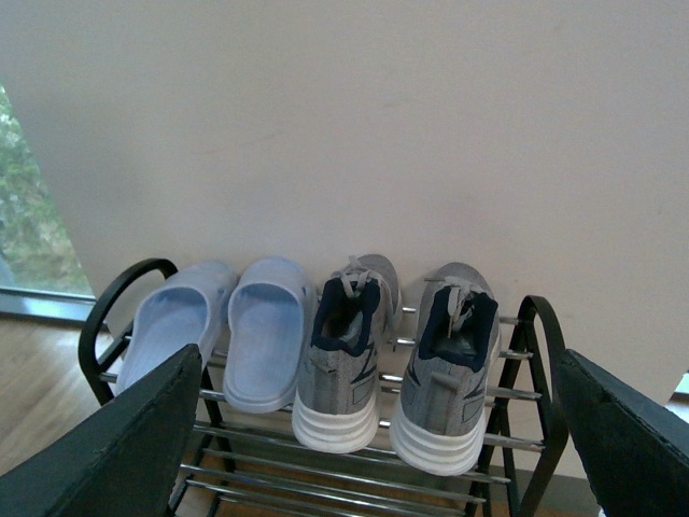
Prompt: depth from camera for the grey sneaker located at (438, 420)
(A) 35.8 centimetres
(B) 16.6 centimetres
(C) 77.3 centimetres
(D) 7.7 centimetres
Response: A

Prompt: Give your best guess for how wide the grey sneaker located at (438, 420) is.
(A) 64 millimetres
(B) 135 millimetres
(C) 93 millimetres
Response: A

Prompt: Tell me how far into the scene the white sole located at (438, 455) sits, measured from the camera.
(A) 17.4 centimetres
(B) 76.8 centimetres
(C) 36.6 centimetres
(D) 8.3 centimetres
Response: C

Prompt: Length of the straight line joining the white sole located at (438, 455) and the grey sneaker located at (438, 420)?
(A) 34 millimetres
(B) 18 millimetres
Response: A

